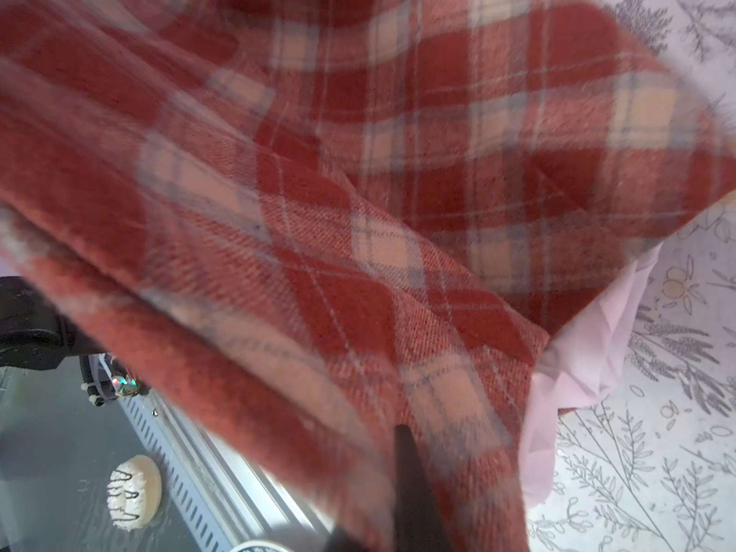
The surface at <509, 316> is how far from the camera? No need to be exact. Approximately 17 cm.
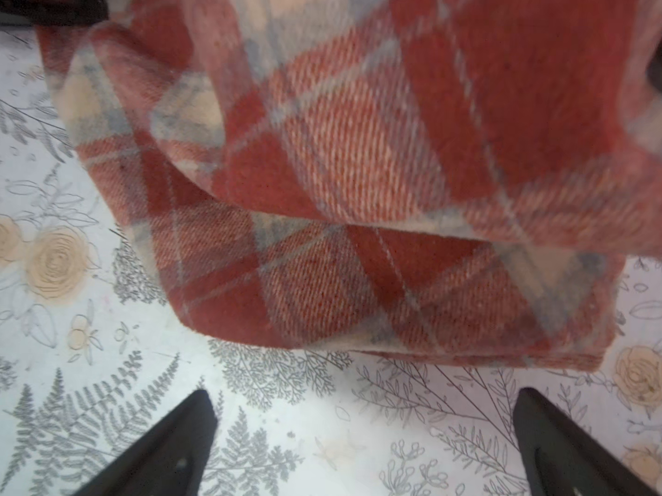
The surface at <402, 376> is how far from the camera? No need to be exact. Approximately 16 cm.
